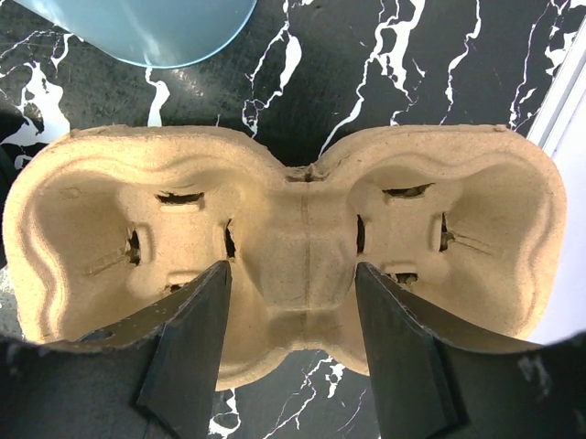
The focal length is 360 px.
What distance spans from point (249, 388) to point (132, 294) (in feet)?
0.365

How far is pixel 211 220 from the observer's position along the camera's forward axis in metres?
0.167

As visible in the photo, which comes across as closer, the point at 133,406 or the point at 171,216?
the point at 133,406

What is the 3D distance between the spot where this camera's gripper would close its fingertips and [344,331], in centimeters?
3.4

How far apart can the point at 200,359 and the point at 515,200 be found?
137 millimetres

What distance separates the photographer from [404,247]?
0.185 metres

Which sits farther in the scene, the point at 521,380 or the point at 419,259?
the point at 419,259

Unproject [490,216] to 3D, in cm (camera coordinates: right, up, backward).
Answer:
(8.7, 0.3, -15.9)

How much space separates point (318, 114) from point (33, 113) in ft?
0.485

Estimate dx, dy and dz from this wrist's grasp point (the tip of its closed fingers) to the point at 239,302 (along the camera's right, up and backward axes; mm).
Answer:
(-24, -17, -15)

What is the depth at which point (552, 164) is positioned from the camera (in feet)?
0.454

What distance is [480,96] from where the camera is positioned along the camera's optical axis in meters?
0.208

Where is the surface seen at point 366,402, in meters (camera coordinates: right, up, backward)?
(0.049, -0.126, -0.249)

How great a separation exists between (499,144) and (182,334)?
0.128 m

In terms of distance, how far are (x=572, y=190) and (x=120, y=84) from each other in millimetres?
279

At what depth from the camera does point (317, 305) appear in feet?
0.466

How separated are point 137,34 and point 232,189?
68 mm

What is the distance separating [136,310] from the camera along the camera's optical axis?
166 millimetres

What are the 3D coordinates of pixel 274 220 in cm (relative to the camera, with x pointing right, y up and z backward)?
(-0.8, 0.1, -13.4)

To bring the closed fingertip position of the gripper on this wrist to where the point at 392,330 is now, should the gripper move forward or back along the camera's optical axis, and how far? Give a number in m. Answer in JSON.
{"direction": "back", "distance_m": 0.055}

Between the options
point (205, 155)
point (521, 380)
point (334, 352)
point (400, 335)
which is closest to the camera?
point (521, 380)

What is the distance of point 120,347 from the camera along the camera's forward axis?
0.061m

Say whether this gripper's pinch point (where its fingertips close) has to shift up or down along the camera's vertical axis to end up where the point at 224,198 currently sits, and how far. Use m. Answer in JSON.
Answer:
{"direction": "up", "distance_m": 0.030}

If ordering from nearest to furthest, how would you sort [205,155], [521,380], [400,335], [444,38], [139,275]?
[521,380]
[400,335]
[205,155]
[139,275]
[444,38]

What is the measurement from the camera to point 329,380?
24.1 cm

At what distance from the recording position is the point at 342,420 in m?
0.250

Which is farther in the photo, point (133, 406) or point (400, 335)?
point (400, 335)
